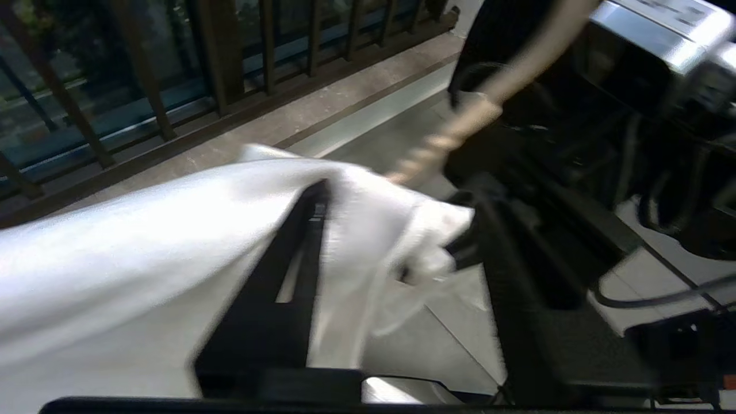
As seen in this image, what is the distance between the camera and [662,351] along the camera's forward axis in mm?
450

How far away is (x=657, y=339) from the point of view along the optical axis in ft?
1.517

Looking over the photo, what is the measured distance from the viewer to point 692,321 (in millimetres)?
432

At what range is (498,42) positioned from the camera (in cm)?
64.9
